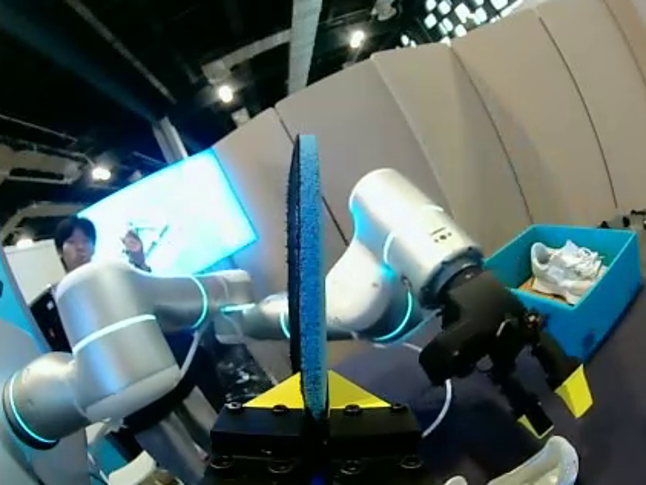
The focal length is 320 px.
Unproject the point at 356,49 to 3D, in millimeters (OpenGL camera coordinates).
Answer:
(630, 3557, -5189)

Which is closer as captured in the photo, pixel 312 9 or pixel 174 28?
pixel 174 28

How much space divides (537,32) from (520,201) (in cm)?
135.2

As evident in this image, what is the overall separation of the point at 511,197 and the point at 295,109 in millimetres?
1655

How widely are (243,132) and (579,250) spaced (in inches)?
74.69

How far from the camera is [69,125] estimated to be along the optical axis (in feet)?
12.24

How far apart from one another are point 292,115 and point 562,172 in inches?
79.84

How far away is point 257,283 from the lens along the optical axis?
2.12 meters

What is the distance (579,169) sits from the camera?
6.099ft

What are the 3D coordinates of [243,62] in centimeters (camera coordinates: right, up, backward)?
(-141.3, 325.2, -504.0)

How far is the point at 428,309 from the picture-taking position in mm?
348

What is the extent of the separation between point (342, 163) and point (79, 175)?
521.9 cm

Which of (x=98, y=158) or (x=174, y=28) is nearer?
(x=174, y=28)

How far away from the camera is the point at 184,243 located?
1.73 metres

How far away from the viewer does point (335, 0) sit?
14.070ft

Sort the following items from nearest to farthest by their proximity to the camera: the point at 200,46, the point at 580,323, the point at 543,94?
the point at 580,323
the point at 543,94
the point at 200,46

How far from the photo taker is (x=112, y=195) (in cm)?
153.4

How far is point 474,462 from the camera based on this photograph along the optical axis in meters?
0.40

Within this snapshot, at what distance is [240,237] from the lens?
1897 millimetres

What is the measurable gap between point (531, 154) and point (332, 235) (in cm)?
163.2

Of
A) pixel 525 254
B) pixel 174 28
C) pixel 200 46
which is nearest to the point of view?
pixel 525 254

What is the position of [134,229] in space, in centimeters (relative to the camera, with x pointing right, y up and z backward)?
(-105.3, 8.1, -158.8)

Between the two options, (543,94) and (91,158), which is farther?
(91,158)
